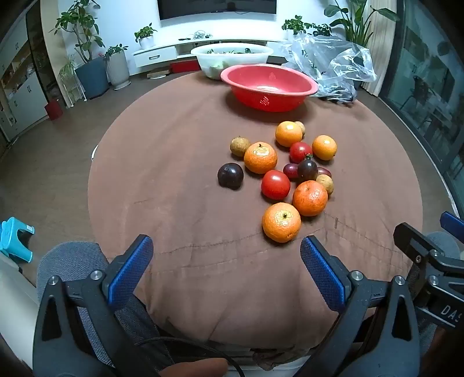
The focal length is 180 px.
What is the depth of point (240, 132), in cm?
27.3
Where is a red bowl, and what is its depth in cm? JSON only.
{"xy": [281, 87], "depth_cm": 36.5}
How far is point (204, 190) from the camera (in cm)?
20.8
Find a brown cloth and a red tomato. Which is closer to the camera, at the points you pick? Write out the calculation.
Brown cloth: at (216, 280), depth ≈ 14.7 cm
Red tomato: at (276, 184), depth ≈ 18.2 cm
Compare the depths: 14.7 < 18.2
Closer: brown cloth
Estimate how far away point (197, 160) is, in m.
0.24
